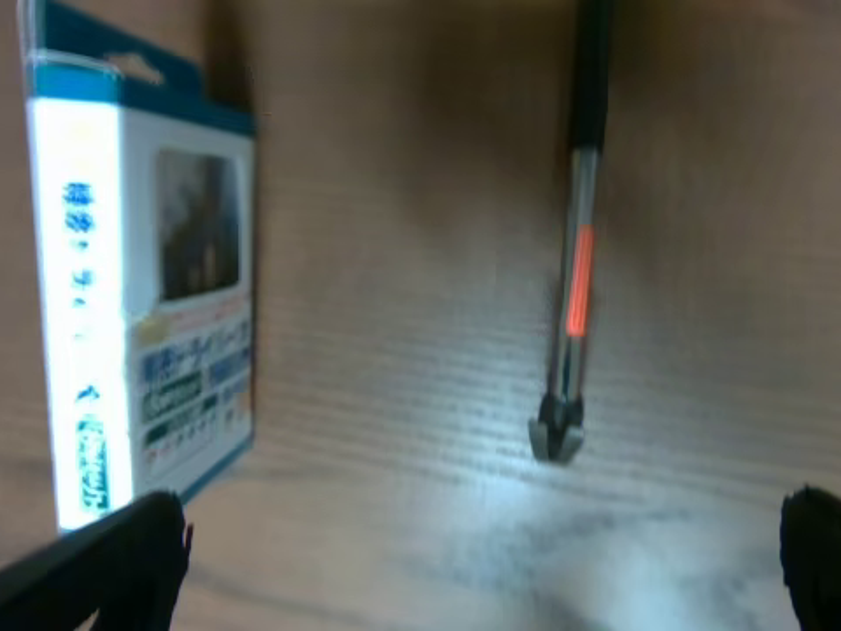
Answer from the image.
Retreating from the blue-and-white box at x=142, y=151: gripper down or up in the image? Down.
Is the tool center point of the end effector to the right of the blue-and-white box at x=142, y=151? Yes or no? Yes.
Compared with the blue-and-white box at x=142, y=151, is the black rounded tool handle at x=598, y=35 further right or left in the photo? Right.
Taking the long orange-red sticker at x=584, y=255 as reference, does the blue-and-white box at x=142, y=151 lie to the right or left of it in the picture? Left.
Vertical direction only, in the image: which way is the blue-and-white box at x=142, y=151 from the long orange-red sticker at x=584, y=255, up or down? Up.
